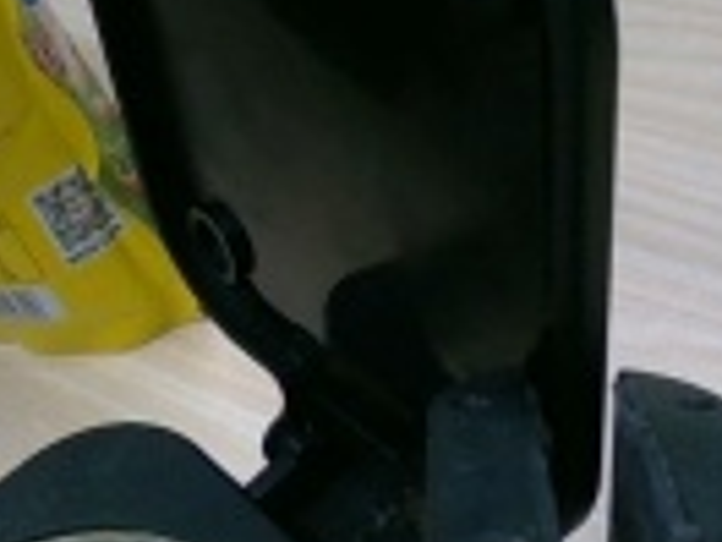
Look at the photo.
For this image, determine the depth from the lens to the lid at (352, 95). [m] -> Close to 0.098 m.
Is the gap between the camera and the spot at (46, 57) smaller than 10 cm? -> No.
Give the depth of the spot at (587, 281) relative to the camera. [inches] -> That's 3.5 in.
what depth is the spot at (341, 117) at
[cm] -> Looks like 10.1 cm.
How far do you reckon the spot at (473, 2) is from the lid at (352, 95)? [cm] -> Roughly 1.8 cm.
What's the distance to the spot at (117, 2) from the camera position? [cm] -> Around 12.9 cm.
